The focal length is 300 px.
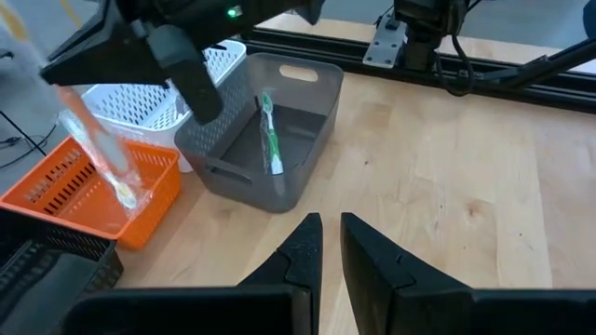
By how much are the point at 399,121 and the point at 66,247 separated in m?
0.431

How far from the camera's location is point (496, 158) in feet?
1.237

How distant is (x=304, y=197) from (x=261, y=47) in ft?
1.079

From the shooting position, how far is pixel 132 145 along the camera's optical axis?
344 millimetres

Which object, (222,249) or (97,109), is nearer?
(222,249)

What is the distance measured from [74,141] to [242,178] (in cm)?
22.5

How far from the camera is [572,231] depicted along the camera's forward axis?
0.311 m

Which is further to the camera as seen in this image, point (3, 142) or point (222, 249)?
point (3, 142)

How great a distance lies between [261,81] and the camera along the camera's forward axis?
17.17 inches

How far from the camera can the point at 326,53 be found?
530 mm

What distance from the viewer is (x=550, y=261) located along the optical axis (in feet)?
0.958

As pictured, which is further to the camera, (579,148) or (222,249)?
(579,148)

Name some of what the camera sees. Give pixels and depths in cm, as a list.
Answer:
- orange bin (88, 190): 37.4 cm

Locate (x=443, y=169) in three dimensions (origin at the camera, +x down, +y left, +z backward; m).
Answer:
(-0.001, -0.176, -0.370)

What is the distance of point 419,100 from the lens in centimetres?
45.6

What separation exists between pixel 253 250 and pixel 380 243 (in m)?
0.254

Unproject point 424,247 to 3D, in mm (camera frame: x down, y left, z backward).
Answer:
(79, -127, -308)

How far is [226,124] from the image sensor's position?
40.4cm
